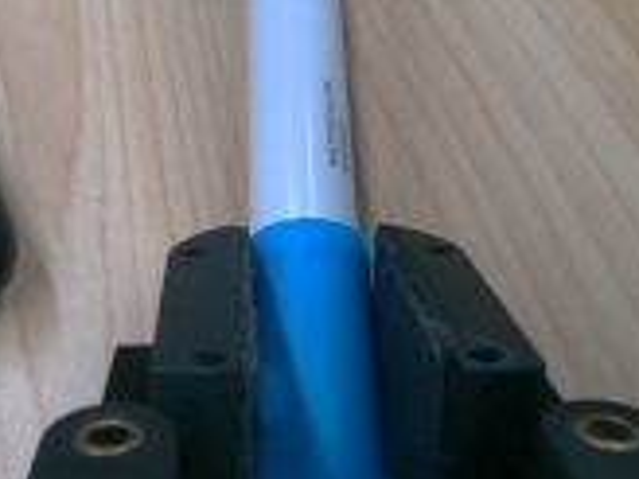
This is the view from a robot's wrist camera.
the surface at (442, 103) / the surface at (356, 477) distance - 73 mm
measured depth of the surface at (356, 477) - 81 mm
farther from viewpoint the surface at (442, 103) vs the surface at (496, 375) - the surface at (442, 103)
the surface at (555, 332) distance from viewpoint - 118 mm
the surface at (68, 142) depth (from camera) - 130 mm
